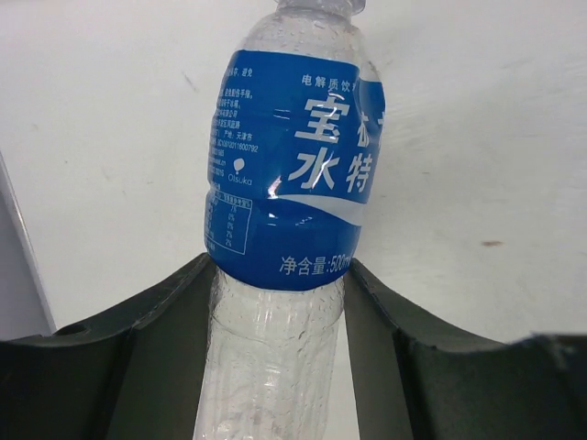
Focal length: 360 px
Question: Please report the distance between the lens and the spot at [91, 191]. [m]
Answer: about 0.309 m

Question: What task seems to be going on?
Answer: Gripping or moving a drink bottle

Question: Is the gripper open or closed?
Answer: Closed on an object

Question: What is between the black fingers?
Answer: A clear plastic bottle

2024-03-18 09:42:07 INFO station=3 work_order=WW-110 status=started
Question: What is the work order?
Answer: The work order is WW-110.

Question: How far away does the blue label located at [293, 174] sit from the point where this was shot? [m]
Answer: about 0.109 m

Question: Which sits in front relative to the camera, the spot at [371, 18] or the spot at [303, 206]?
Answer: the spot at [303, 206]

Question: Let me know the depth of the spot at [288, 306]. [m]
Answer: about 0.123 m

